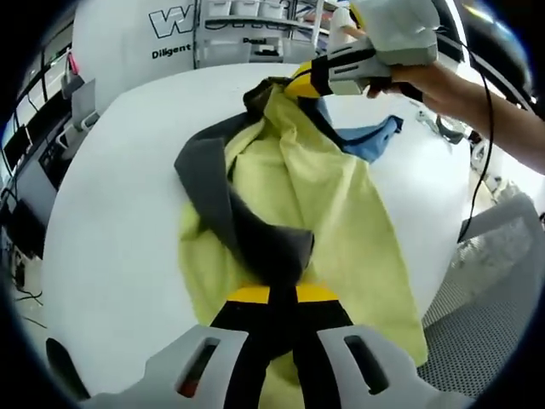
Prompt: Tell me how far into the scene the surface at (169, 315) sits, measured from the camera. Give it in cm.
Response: 10.0 cm

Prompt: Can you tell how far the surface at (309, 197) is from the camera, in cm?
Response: 16.6 cm

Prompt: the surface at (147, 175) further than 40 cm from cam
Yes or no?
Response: no

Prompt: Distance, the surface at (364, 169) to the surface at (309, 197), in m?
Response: 0.108 m

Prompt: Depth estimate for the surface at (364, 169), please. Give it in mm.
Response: 219 mm

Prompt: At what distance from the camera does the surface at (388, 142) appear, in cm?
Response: 30.8 cm

